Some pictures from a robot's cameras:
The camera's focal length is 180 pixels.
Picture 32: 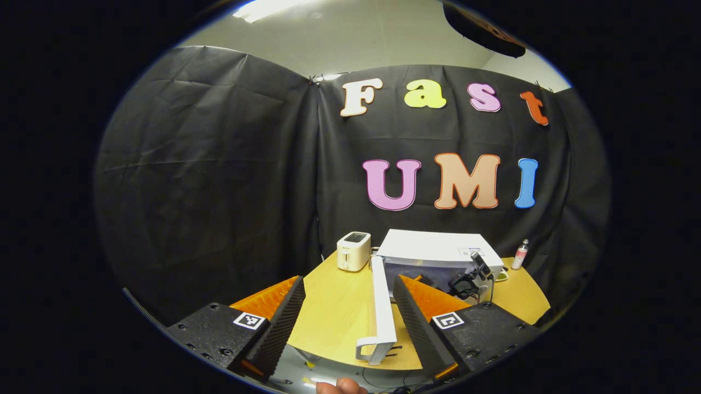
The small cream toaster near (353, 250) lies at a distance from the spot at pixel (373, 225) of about 272 millimetres.
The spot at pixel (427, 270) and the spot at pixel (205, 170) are 838 millimetres apart.
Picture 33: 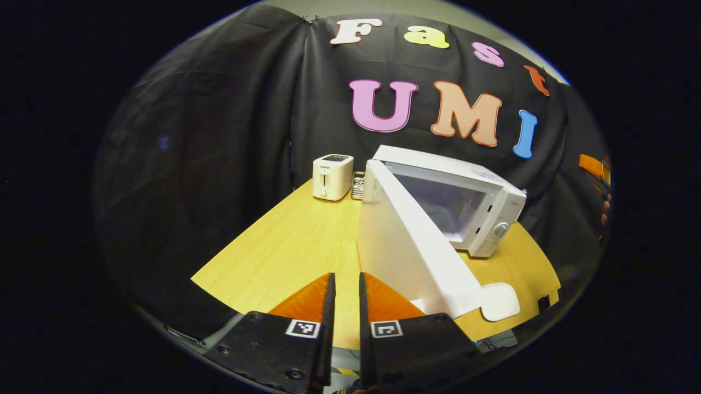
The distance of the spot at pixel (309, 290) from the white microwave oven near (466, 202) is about 474 millimetres.
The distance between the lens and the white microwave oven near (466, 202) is 414 millimetres.
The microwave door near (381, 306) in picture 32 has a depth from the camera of 270 millimetres.
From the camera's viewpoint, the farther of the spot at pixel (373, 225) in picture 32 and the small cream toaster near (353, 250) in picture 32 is the spot at pixel (373, 225) in picture 32.
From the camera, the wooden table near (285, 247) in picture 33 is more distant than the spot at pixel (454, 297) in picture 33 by 322 millimetres.
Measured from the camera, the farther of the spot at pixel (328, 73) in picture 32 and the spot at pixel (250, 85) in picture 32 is the spot at pixel (328, 73) in picture 32.
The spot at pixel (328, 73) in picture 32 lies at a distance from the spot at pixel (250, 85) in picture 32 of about 759 millimetres.
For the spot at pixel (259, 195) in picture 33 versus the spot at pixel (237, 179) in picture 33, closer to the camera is the spot at pixel (237, 179) in picture 33.
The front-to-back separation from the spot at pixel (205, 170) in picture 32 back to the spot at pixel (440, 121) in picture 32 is 257 millimetres.
